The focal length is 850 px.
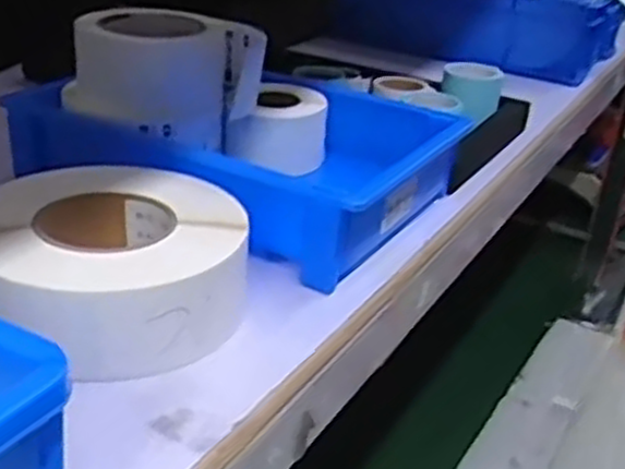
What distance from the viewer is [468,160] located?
2.914ft

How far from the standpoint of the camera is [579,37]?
104.4 cm

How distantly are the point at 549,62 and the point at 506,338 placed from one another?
0.407 m

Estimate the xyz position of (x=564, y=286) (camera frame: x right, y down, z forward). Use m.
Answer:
(0.439, 0.090, 1.495)

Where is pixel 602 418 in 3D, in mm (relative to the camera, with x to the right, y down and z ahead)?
(396, 251, 1172)

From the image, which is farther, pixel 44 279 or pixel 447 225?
pixel 447 225

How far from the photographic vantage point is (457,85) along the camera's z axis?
829mm

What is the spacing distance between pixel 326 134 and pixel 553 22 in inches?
17.96

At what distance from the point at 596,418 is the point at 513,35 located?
1.740 ft

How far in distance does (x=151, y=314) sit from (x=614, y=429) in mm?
907

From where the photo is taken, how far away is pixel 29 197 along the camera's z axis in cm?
48.9

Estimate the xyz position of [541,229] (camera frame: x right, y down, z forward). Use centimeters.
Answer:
(45.9, -1.0, 171.7)

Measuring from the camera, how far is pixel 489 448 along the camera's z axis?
42.05 inches

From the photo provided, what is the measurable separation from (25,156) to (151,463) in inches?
13.09

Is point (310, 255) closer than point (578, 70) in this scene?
Yes

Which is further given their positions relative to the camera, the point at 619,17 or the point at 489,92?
the point at 619,17

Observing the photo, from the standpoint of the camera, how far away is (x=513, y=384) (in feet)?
3.882

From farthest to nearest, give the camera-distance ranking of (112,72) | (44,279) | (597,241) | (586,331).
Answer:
(597,241) > (586,331) > (112,72) > (44,279)

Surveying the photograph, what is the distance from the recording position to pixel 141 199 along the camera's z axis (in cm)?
51.9

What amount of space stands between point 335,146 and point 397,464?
447 millimetres

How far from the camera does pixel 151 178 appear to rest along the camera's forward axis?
54.1 cm

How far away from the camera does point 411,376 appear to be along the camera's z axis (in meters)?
1.071

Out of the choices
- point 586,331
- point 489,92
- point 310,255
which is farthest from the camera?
point 586,331
